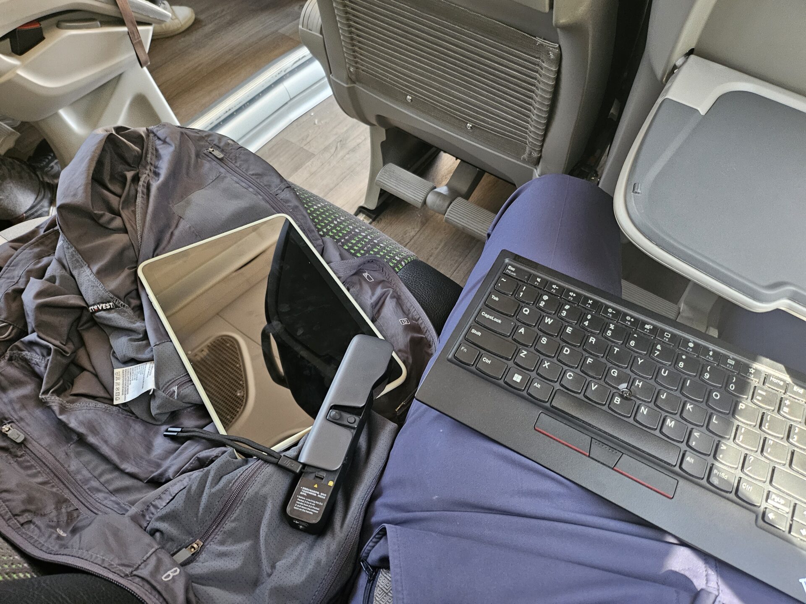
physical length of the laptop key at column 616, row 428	0.086 m
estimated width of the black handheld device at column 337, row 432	0.034 m
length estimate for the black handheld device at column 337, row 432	0.149 m
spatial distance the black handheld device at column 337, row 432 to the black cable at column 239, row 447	0.077 m
